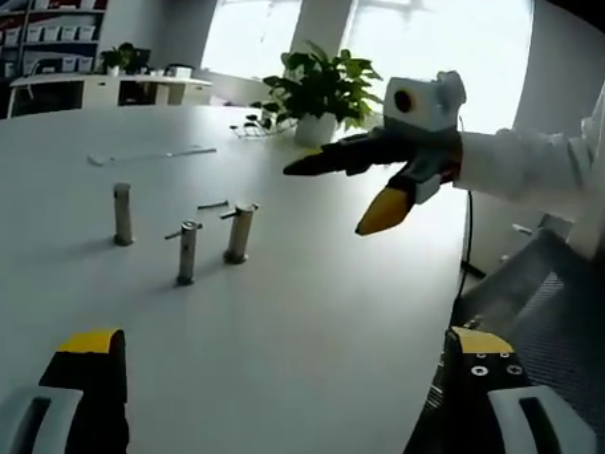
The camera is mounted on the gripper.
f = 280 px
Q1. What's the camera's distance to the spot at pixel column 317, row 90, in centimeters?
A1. Around 82.7 centimeters

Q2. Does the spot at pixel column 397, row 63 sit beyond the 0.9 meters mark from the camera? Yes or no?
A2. Yes

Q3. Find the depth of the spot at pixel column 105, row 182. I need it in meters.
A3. Around 0.355 meters

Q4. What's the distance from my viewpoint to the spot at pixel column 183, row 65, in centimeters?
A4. Around 324.2 centimeters

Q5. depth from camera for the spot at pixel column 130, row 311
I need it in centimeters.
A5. Around 19.8 centimeters

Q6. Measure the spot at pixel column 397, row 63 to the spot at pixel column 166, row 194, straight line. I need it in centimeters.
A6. Around 254.5 centimeters

